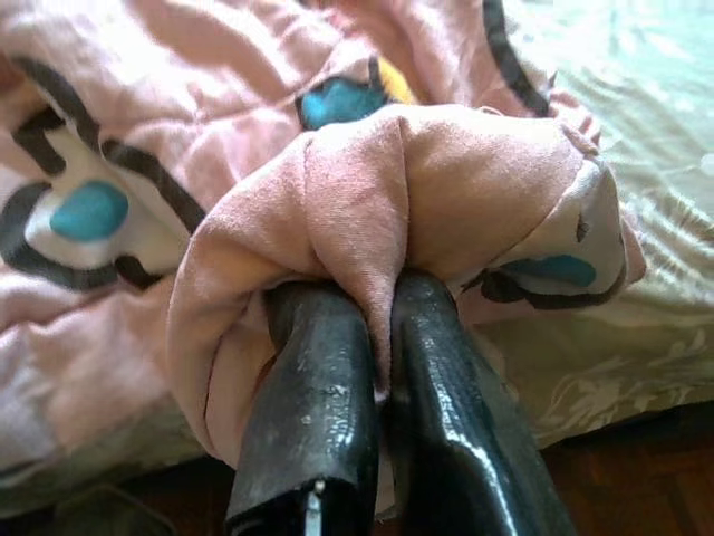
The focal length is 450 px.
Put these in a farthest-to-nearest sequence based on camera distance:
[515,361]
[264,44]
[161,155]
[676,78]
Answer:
[676,78]
[515,361]
[264,44]
[161,155]

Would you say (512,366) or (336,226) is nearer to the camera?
(336,226)

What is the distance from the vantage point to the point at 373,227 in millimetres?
80

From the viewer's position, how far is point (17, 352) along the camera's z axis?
164 millimetres

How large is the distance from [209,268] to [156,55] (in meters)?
0.16

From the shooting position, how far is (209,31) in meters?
0.21

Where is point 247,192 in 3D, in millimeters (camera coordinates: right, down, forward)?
(-20, -14, 87)

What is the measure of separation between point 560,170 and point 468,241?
24 millimetres

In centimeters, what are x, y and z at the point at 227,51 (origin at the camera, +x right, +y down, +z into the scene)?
(-5.9, -10.0, 21.3)

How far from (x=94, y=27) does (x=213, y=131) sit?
0.07 metres

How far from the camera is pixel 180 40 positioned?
0.691 feet

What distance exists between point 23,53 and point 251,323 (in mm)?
183

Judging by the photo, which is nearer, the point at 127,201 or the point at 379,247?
the point at 379,247

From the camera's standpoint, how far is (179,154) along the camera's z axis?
18.6 cm

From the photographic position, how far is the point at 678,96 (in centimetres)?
34.6

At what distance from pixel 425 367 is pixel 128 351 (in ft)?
0.53

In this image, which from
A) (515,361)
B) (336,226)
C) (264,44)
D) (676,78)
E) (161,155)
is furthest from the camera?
(676,78)

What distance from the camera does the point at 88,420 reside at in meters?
0.18

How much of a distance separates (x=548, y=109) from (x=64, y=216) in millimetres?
235

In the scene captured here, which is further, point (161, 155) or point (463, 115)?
point (161, 155)

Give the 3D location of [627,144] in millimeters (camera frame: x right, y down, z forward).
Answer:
(191, -81, 304)

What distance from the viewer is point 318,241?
0.08 m

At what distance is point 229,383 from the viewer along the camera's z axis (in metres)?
0.10
